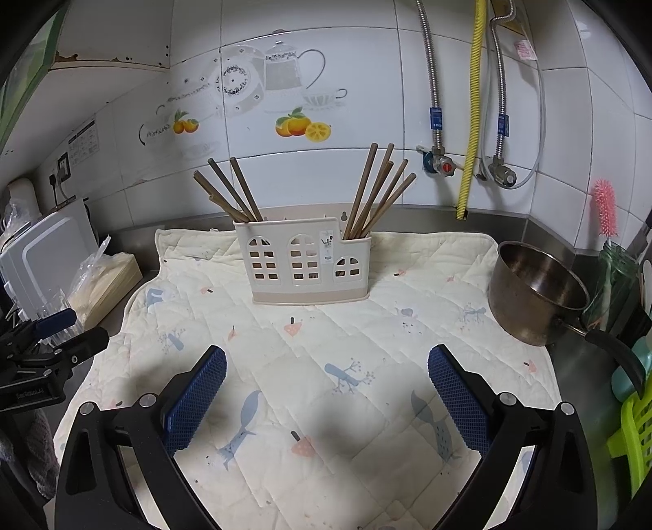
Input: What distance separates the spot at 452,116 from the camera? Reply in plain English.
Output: Relative to the camera, the spot at 452,116 sits at a depth of 34.9 centimetres.
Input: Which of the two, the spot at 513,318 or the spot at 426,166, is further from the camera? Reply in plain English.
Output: Between the spot at 513,318 and the spot at 426,166, the more distant from the lens is the spot at 426,166.
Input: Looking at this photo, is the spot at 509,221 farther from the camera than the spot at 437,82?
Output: Yes.
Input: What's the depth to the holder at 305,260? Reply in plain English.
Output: The camera is separated from the holder at 305,260 by 36.4 centimetres.
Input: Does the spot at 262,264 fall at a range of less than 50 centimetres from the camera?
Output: Yes.
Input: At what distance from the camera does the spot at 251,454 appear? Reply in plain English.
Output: The scene depth at the spot at 251,454 is 19.7 centimetres.
